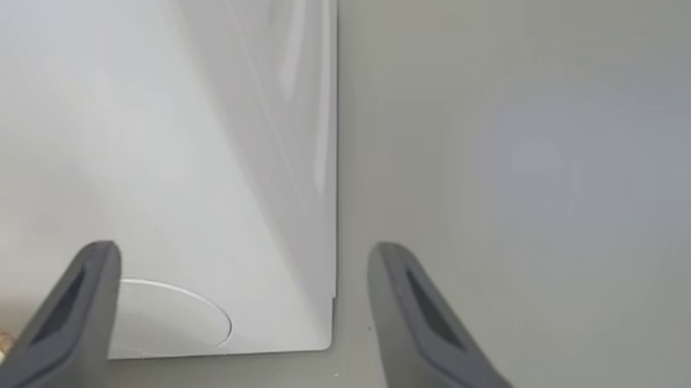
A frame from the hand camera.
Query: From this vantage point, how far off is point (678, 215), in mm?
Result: Around 455 millimeters.
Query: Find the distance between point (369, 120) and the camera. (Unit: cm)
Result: 55.8 centimeters from the camera.
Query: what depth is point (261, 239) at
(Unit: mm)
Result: The depth is 309 millimeters.
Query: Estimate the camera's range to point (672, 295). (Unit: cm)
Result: It's about 42.3 centimeters away.
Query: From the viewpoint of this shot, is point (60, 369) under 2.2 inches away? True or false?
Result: false
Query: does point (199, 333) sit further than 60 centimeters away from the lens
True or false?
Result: false
